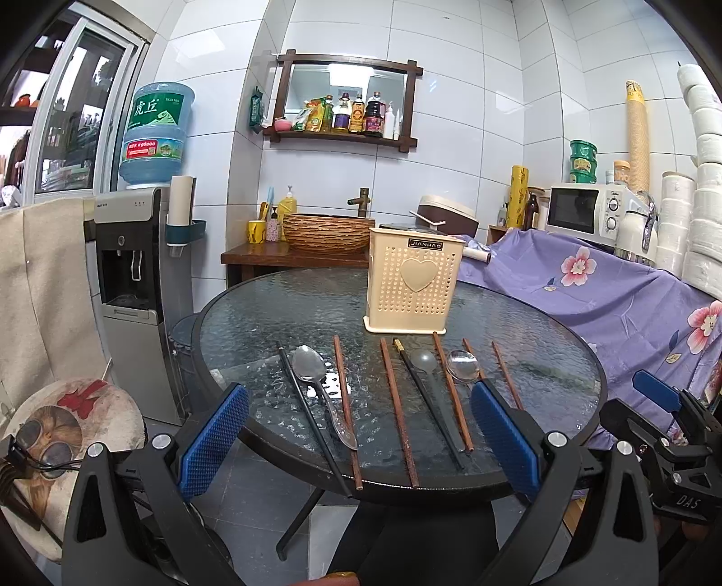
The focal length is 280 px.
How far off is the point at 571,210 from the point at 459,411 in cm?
115.6

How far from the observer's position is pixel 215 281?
1.025 meters

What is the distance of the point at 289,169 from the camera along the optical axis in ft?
4.167

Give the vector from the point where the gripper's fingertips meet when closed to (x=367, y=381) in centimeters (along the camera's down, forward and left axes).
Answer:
(5.4, 17.7, -0.8)

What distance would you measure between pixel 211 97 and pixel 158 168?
38.7 cm

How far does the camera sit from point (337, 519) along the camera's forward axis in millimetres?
689

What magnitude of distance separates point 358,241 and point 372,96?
0.796 meters

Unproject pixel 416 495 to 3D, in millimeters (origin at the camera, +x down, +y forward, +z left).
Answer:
(144, 168, -41)

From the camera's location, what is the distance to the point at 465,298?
67.1cm

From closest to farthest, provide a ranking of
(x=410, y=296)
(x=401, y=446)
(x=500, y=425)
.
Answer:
(x=500, y=425) → (x=401, y=446) → (x=410, y=296)

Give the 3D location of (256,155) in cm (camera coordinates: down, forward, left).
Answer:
(-72.0, 113.5, 50.8)

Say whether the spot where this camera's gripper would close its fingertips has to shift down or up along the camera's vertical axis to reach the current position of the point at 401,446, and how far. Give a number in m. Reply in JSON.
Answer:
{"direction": "down", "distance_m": 0.089}

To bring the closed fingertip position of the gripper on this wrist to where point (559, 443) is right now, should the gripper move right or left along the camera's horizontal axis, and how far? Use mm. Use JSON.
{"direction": "right", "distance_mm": 60}

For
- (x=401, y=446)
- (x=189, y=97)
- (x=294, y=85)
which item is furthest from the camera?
(x=294, y=85)

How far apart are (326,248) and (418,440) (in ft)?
2.873

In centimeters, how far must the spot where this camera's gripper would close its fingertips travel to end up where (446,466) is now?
13.9

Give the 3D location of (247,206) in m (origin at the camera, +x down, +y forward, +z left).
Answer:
(-0.453, 1.158, 0.530)

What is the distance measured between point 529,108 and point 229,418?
6.370 ft

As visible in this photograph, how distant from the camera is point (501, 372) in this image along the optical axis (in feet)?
1.125

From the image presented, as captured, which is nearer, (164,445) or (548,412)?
(164,445)

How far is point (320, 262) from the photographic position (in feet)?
3.183

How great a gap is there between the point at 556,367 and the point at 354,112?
4.391 feet

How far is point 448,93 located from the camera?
116.7cm

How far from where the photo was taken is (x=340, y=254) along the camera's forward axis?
104.3 cm

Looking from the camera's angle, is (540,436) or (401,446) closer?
(540,436)

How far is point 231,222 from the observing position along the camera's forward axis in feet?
3.281

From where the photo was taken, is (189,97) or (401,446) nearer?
(401,446)
